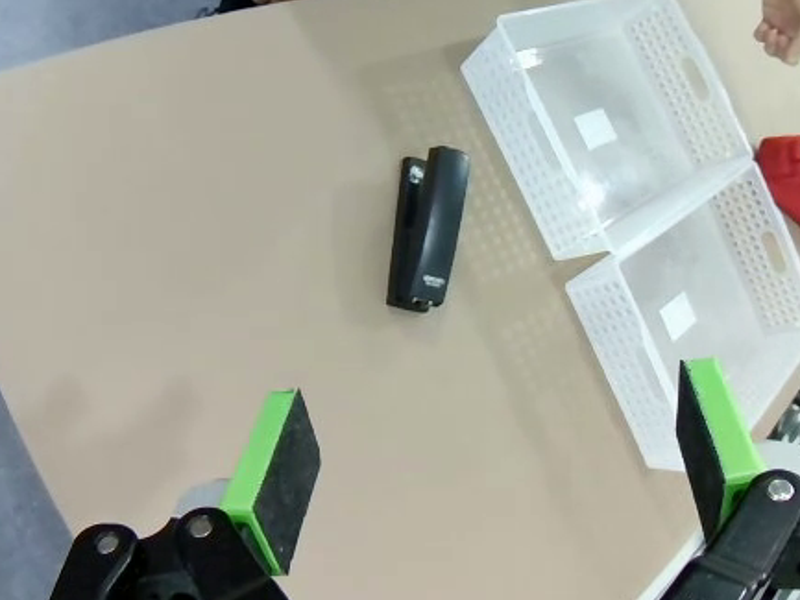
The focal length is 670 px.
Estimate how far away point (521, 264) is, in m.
0.554
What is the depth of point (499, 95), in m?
0.553
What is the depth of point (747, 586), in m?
0.066
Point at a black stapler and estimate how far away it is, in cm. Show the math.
Position in the image: (427, 226)
Endpoints: (419, 310), (437, 147)
Size in the image = sqrt((437 - 419)^2 + (310 - 147)^2) = 164 px
Physical size ≈ 11.6 cm
Depth = focal length * physical size / size in the image = 670 * 11.6 / 164 = 47.4 cm
